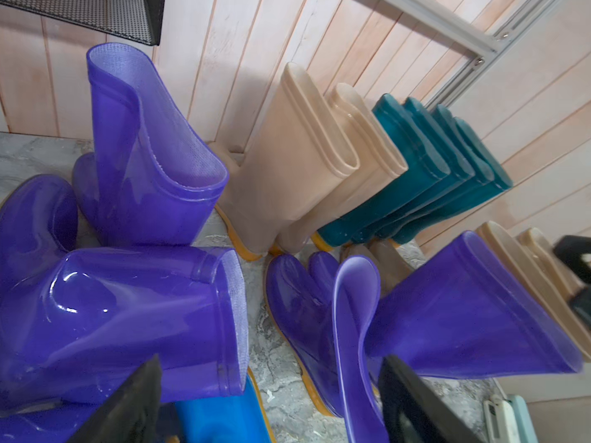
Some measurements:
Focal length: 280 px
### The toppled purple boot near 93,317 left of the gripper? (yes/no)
yes

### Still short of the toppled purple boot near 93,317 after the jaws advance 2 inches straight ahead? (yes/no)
yes

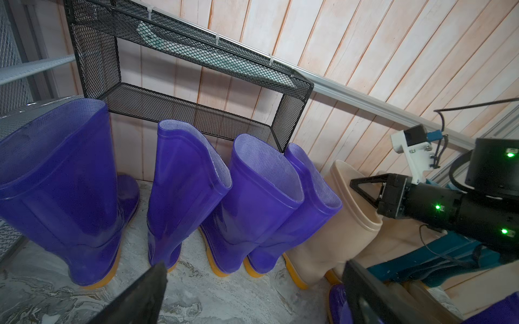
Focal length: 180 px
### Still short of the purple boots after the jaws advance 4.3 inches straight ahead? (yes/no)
yes

